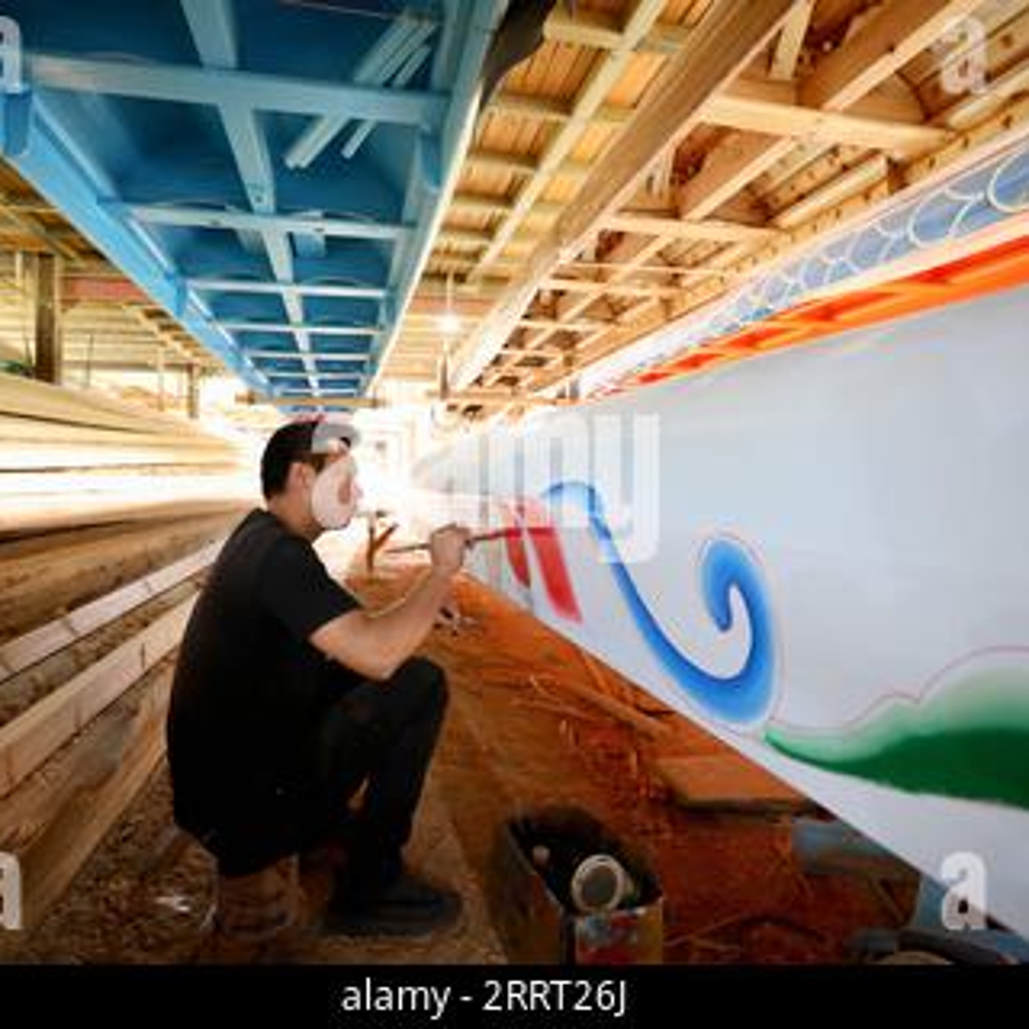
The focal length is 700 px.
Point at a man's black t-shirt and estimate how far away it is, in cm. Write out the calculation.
Position in the image: (252, 689)
Edge pixels: (233, 834), (274, 519)
Size in the image = √((274 − 233)² + (834 − 519)²) = 318 px
Real size ≈ 62.9 cm
Depth = focal length × real size / size in the image = 700 × 62.9 / 318 = 138.5 cm
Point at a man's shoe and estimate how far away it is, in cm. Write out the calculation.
Position in the image: (393, 908)
Edge pixels: (326, 914), (458, 905)
Size in the image = √((458 − 326)² + (914 − 905)²) = 132 px
Real size ≈ 27.9 cm
Depth = focal length × real size / size in the image = 700 × 27.9 / 132 = 148.0 cm
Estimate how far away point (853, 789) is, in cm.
97.1
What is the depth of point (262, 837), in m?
1.355
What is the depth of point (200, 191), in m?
1.748
